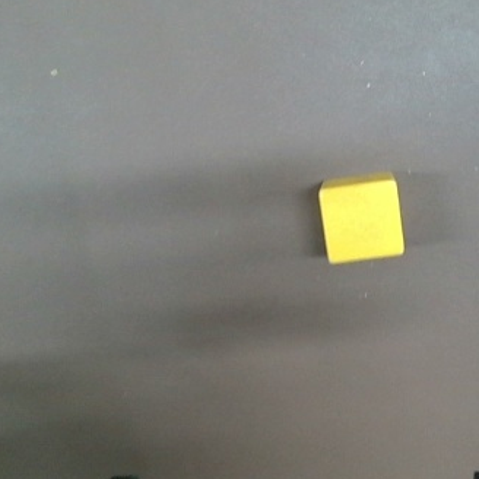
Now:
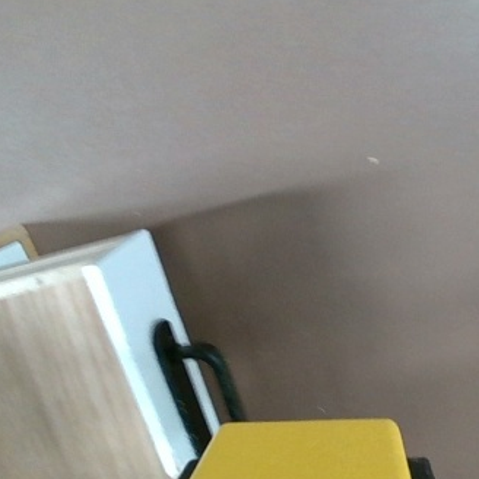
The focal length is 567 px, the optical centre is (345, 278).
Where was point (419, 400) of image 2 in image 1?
out of view
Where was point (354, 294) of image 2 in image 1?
out of view
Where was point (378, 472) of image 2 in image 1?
moved
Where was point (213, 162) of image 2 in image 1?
out of view
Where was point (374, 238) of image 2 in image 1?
out of view
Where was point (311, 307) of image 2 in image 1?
out of view
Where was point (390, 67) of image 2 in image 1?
out of view
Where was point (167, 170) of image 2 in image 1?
out of view
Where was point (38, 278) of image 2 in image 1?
out of view
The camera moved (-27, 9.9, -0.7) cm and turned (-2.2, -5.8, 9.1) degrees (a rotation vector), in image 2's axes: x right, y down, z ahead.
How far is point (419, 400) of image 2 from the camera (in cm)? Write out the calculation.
Same point in image 1: out of view, so can't triangulate
Depth ~ 52.9 cm
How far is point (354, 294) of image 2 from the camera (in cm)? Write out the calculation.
Same point in image 1: out of view, so can't triangulate
Depth ~ 49.8 cm
